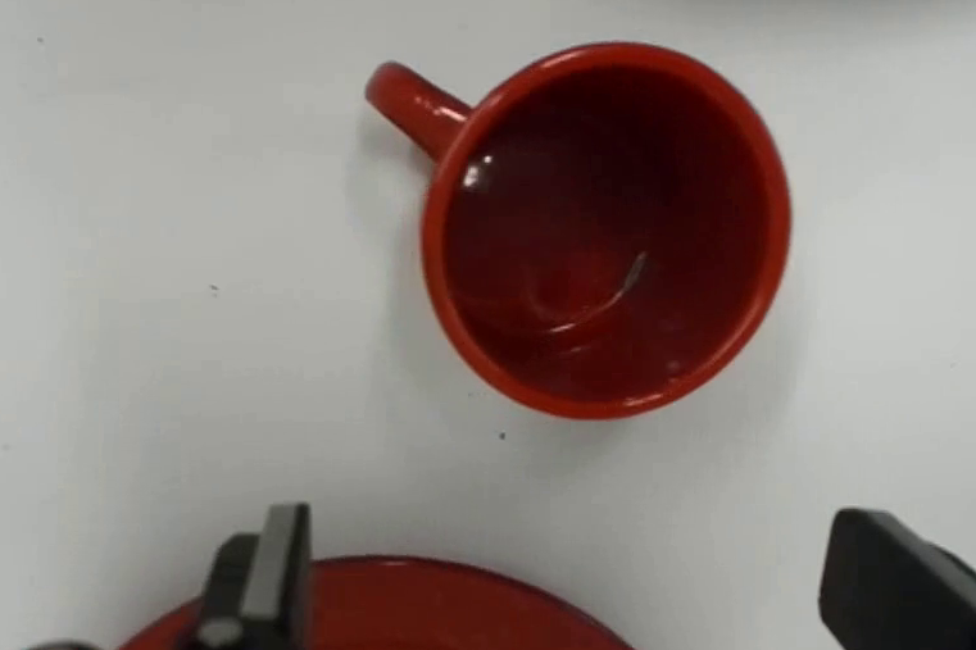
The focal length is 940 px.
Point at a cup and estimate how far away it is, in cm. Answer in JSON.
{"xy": [608, 241], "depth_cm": 30.6}
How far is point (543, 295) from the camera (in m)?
0.309
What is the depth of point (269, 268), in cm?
30.5
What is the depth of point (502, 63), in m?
0.291
